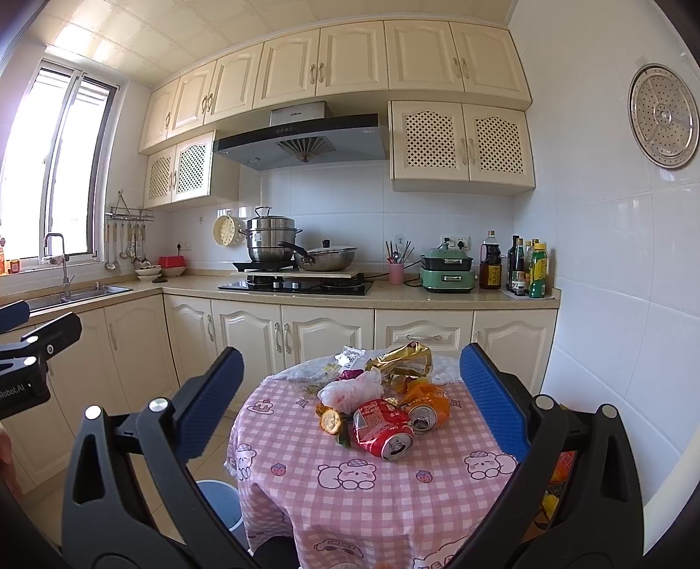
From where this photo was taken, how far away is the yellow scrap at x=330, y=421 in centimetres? around 40.1 cm
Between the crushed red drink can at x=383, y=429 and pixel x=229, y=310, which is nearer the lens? the crushed red drink can at x=383, y=429
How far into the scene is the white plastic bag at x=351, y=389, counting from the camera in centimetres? around 40.9 cm
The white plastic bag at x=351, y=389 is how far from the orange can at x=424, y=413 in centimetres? around 12.7 cm
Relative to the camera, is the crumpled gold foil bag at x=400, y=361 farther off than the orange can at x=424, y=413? yes
